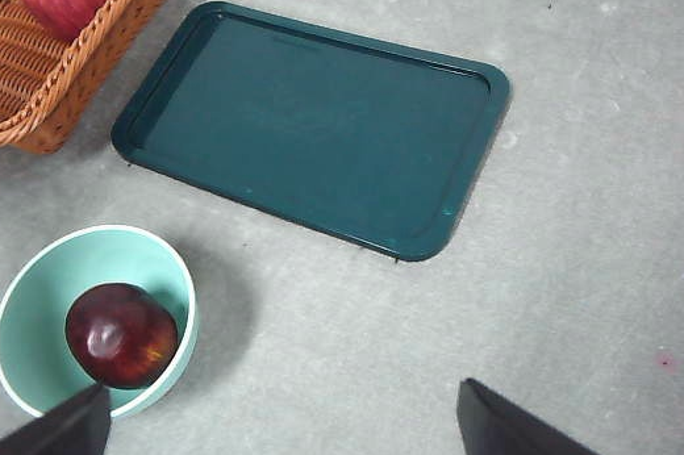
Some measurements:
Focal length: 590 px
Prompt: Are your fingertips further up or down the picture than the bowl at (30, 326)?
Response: Down.

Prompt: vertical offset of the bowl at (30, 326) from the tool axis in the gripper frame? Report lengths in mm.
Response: 99 down

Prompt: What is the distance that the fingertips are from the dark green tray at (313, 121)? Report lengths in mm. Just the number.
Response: 342

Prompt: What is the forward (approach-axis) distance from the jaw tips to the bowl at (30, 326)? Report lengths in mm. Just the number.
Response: 219

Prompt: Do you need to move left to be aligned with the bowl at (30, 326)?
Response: Yep.

